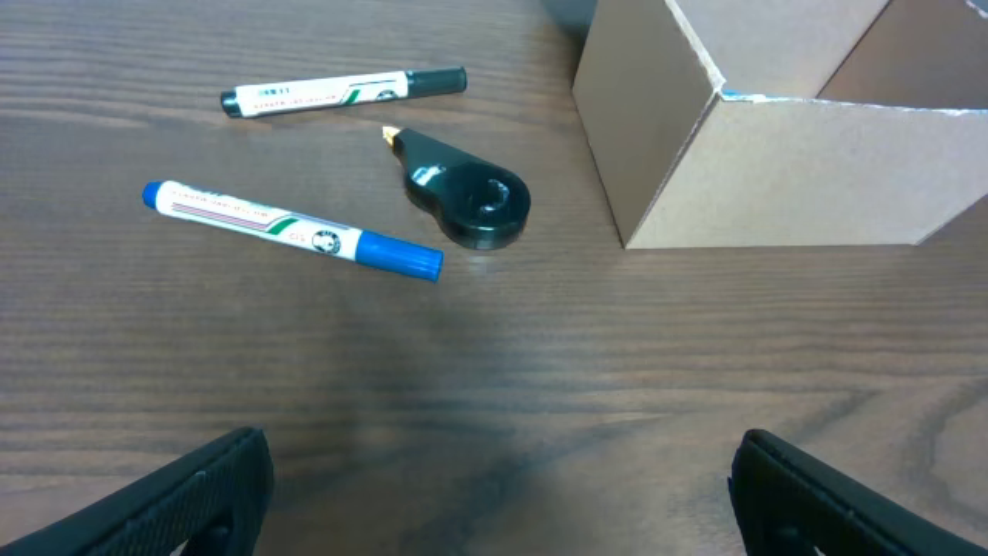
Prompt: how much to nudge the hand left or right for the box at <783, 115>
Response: Right by 4.4 inches.

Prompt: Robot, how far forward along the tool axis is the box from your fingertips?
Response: ~5.2 inches.

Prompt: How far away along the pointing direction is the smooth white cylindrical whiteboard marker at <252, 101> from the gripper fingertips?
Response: ~8.4 inches.

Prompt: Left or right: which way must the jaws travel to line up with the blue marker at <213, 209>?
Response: Left.

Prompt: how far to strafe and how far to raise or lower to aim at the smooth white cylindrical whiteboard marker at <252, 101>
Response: Left by 5.2 inches, up by 1.6 inches.

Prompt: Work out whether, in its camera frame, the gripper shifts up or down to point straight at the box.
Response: Up.

